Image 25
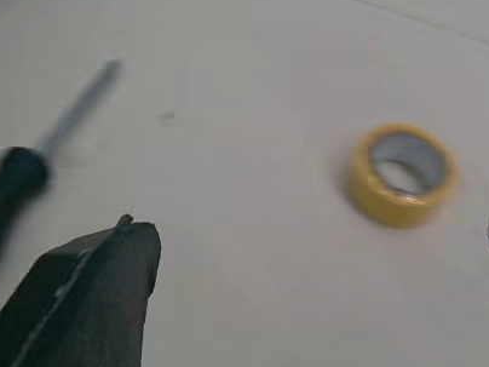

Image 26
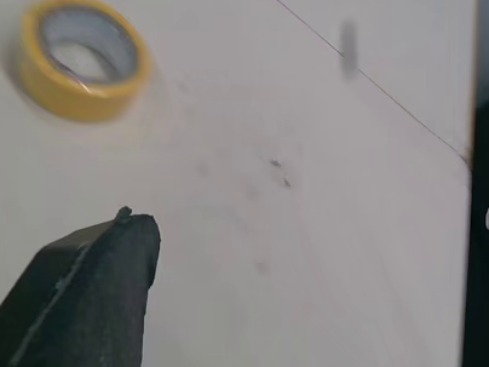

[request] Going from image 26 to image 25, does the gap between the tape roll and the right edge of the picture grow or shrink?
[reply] shrink
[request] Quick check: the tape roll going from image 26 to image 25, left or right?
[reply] right
